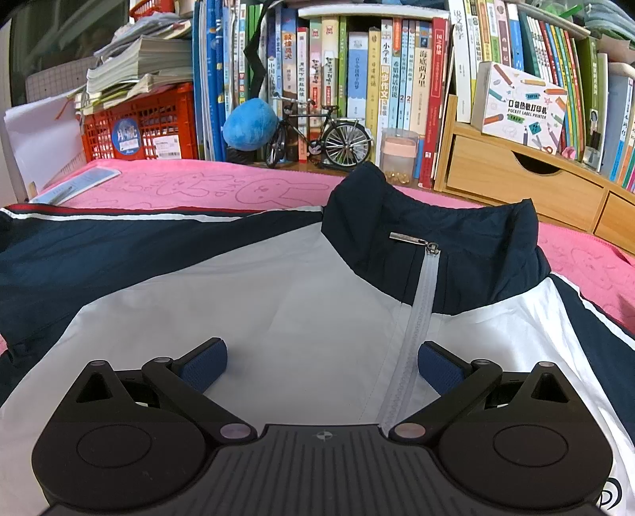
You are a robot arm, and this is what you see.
Nearer to camera: the white jacket at (298, 310), or the bookshelf at (397, 79)?
Answer:
white jacket
Checking: how far is pixel (410, 55) from my camera right now in centimetres?
Answer:
29.4
What's the camera depth reading for pixel (331, 124) in centimetres?
Answer:
37.5
Measure how far the white jacket at (298, 310) and the bookshelf at (397, 79) are from each other. Use centimetres.
Answer:
32.8
Pixel (135, 163) and pixel (255, 56): which is further from the camera?
Answer:
pixel (135, 163)
Find the real distance, not the image one, between pixel (396, 203) and pixel (88, 182). Use centimetres.
Answer:
51.3
